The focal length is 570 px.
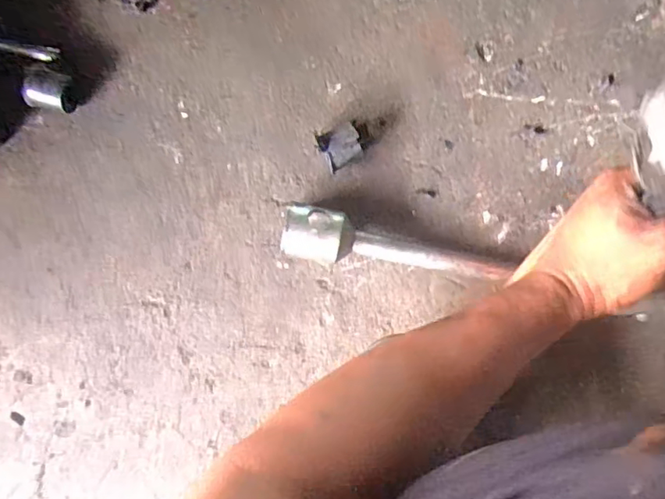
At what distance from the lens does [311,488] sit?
29.0cm

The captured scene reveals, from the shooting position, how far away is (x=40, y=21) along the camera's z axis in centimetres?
60.3

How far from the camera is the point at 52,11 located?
0.60m

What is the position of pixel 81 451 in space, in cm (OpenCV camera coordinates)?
(-28.2, 22.7, 64.4)

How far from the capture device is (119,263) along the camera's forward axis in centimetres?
62.7

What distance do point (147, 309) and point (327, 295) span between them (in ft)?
0.66

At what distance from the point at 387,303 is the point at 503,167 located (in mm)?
187

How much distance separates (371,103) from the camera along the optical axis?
604 millimetres

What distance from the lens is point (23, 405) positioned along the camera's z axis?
648 millimetres

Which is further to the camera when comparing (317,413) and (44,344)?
(44,344)

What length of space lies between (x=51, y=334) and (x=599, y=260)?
0.56 metres

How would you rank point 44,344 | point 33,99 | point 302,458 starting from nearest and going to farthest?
point 302,458
point 33,99
point 44,344

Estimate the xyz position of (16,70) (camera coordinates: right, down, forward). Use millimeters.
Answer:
(-339, -192, 614)

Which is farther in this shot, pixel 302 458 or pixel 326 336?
pixel 326 336

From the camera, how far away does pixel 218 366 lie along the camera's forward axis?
2.060ft

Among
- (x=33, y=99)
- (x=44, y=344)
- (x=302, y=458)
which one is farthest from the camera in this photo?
(x=44, y=344)

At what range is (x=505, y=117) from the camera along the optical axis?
1.948 feet

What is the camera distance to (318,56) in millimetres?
602

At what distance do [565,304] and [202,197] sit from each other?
389 mm

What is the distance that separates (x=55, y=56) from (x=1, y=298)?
27.3cm

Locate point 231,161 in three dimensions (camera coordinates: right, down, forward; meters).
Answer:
(-0.108, -0.094, 0.613)

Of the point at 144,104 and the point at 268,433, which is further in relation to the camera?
the point at 144,104

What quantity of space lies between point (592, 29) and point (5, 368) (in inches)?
28.88
